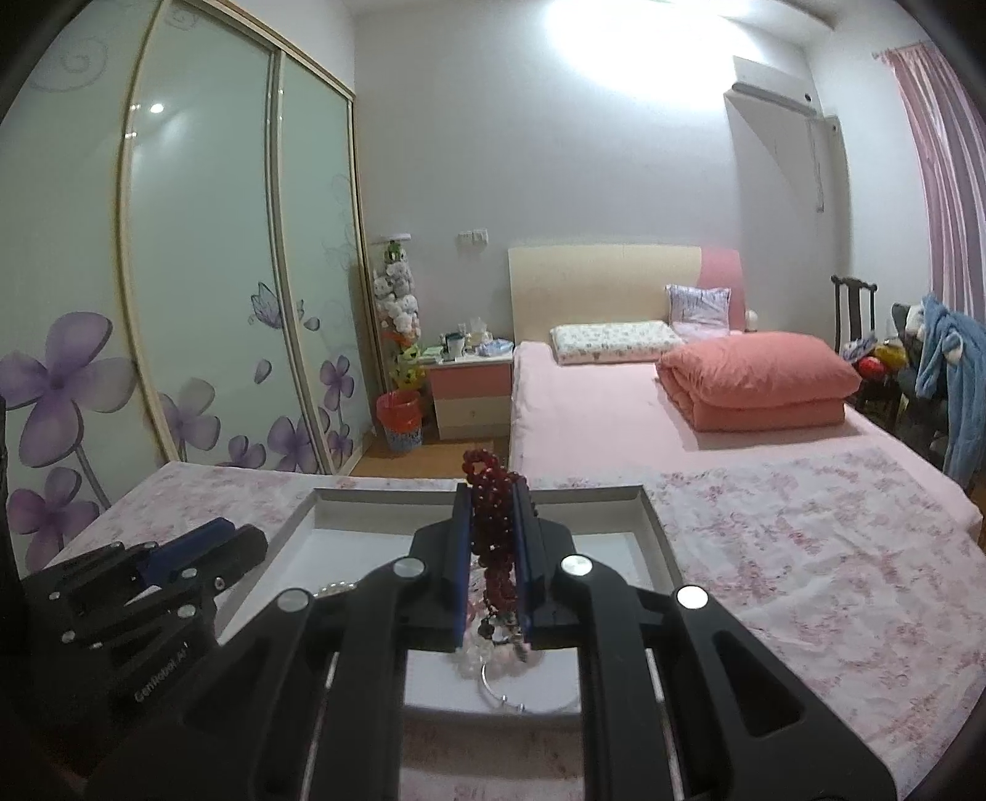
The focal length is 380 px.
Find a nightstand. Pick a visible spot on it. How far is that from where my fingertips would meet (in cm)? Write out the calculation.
Where the fingertips would meet: pixel (494, 506), depth ≈ 12.9 cm
Nightstand: pixel (470, 387), depth ≈ 200.9 cm
Ahead = object depth − fingertip depth = 200.9 − 12.9 = 188.0 cm
Right of the fingertips ≈ -11.3 cm
Down from the fingertips ≈ -11.2 cm
Straight-line distance = √(ahead² + right² + down²) = √(188.0² + (-11.3)² + (-11.2)²) = 188.7 cm
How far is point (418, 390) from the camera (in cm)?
215.3
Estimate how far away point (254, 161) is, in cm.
106.6
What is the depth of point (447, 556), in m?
0.081
